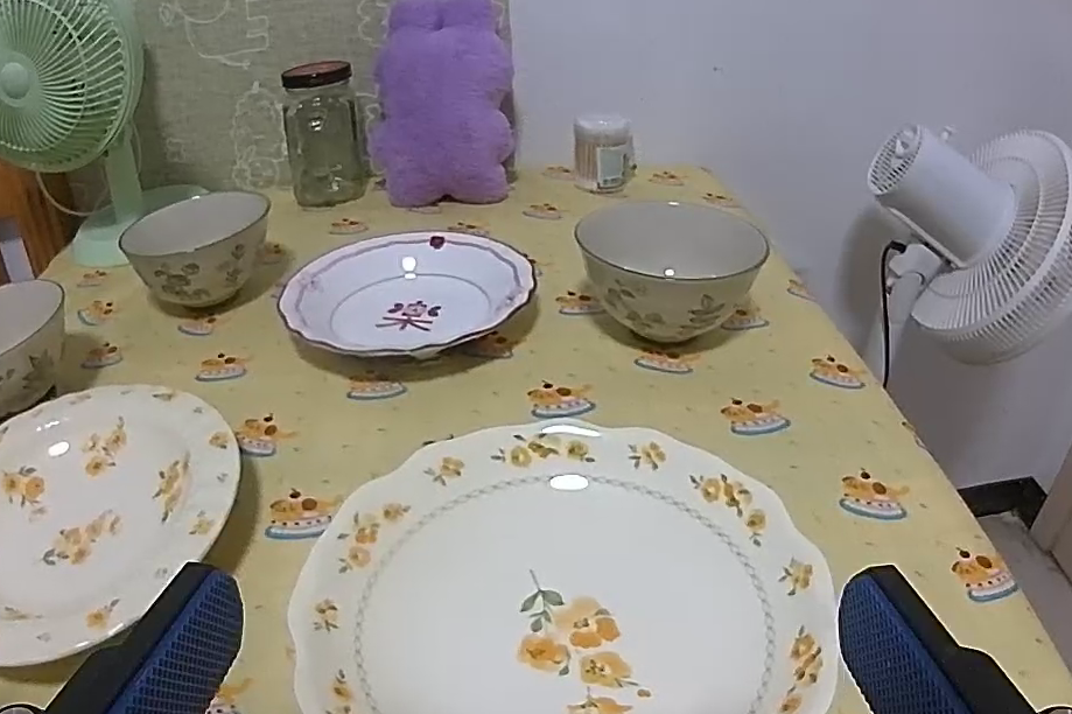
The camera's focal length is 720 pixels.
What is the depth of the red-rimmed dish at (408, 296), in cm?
50.1
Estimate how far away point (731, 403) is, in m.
0.42
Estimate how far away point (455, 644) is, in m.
0.28
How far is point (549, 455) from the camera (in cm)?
34.8
